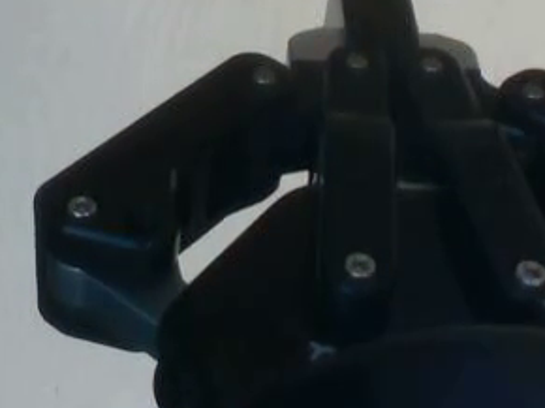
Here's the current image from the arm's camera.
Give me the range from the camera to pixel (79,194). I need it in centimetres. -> That's 15.8 centimetres.
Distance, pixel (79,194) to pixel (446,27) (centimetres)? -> That's roughly 39.8 centimetres.
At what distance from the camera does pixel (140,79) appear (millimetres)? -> Roughly 539 millimetres.
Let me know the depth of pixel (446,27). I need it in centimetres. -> Depth: 53.2 centimetres.
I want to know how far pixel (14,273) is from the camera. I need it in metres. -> Its depth is about 0.627 metres.
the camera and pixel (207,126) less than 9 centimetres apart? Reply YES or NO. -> NO
